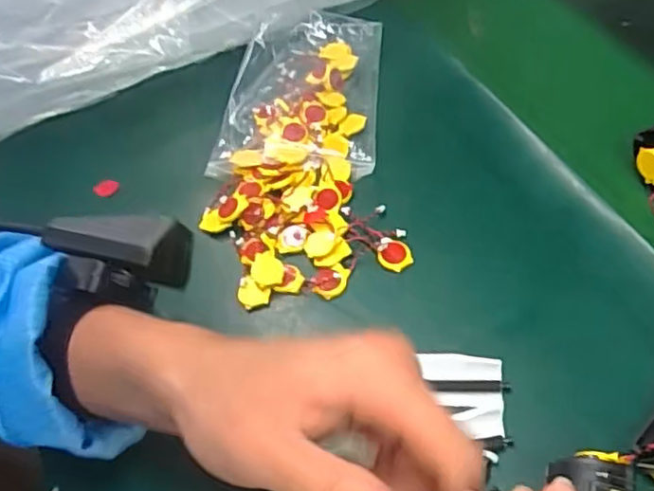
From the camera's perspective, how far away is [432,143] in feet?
1.487

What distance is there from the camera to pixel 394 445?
22.5 centimetres

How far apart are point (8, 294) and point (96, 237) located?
0.155 feet

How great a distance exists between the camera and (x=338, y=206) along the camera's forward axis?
43.7 cm

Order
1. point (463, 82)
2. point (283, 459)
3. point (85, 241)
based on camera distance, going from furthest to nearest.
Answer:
1. point (463, 82)
2. point (85, 241)
3. point (283, 459)

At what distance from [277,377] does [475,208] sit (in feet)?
0.759

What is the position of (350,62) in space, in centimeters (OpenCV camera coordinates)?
(2.0, -14.6, 53.1)

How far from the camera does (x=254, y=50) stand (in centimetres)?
52.7

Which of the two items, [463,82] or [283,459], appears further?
[463,82]

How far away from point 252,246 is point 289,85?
0.163 metres

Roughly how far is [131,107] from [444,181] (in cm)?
30.0

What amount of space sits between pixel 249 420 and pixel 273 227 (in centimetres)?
22.7

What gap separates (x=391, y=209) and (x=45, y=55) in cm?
29.3

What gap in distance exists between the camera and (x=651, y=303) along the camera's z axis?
0.343 metres

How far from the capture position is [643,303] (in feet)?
1.132

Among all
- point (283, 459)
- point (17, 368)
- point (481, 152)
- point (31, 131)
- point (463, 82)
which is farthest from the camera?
point (31, 131)

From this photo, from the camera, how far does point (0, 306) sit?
32.1cm

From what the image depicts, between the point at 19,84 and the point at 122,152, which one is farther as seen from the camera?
the point at 122,152

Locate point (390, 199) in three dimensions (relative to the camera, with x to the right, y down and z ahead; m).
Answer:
(0.043, -0.030, 0.430)

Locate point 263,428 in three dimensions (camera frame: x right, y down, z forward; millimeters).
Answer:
(-20, 59, 208)

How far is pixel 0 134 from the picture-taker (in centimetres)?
55.1

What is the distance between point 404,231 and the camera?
0.414m
